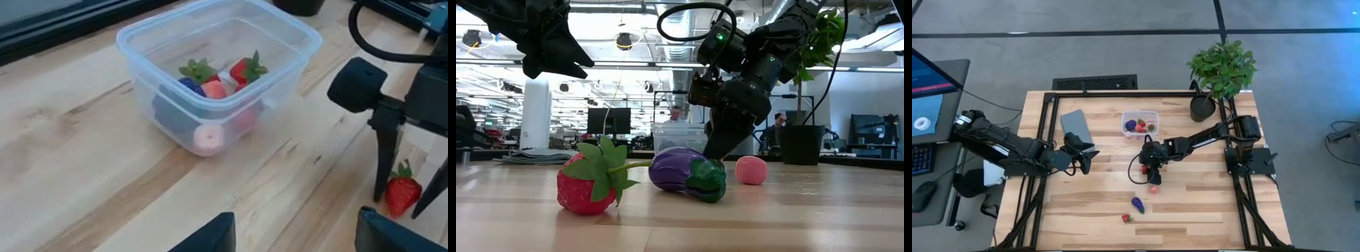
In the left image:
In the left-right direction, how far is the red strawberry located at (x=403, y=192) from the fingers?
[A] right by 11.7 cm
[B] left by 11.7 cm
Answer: A
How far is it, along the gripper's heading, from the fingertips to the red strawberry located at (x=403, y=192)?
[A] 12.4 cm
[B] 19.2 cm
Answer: B
